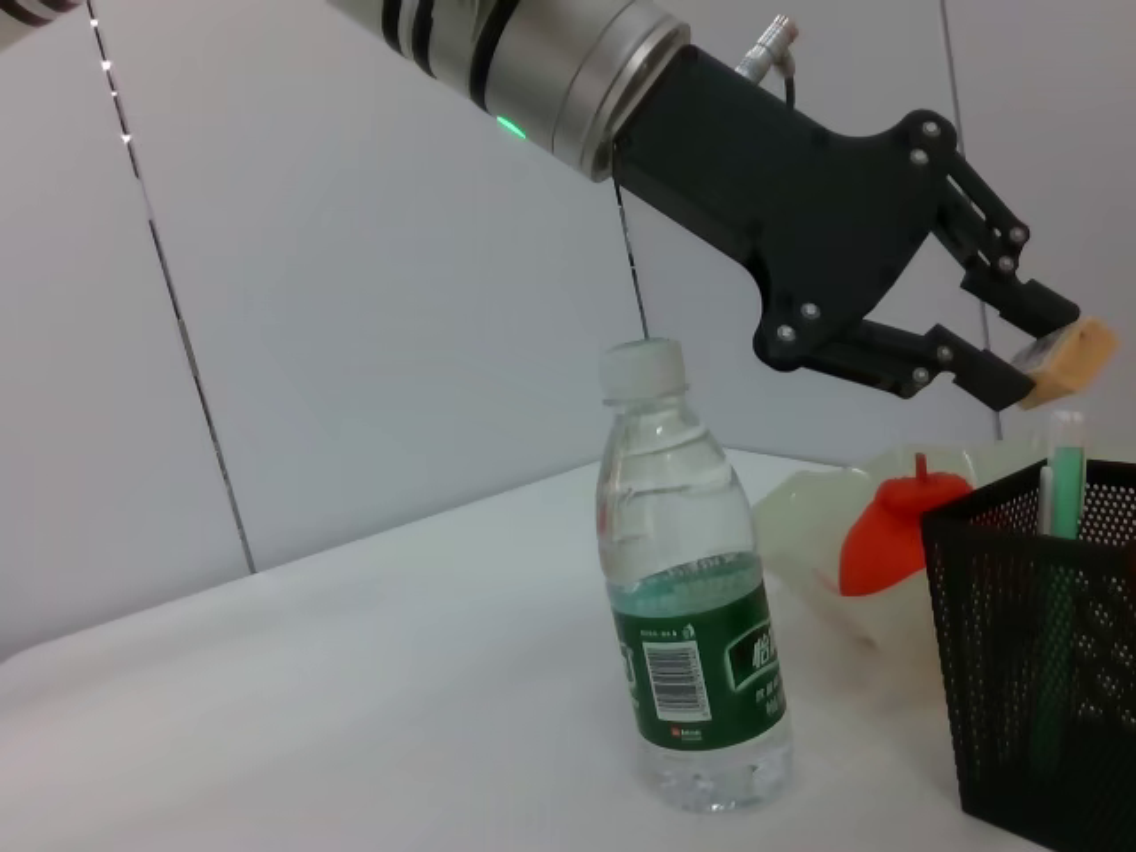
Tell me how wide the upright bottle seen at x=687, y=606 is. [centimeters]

Roughly 5.8 centimeters.

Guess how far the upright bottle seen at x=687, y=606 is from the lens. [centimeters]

Roughly 38.7 centimeters.

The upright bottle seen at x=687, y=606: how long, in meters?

Roughly 0.178 meters.

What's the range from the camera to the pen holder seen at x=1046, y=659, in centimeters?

Roughly 32.9 centimeters.

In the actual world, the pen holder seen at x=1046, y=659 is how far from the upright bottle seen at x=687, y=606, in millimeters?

Roughly 118 millimeters.

